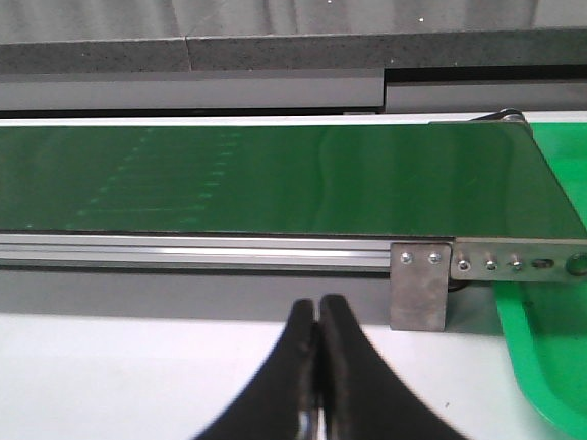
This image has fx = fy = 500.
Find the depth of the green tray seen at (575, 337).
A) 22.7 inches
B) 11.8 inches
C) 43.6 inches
B
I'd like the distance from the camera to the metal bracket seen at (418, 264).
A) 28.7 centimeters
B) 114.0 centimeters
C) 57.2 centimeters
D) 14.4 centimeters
A
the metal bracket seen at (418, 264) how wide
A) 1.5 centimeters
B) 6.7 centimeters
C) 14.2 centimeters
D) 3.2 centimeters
D
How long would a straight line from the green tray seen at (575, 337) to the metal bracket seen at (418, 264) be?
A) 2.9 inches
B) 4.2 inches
B
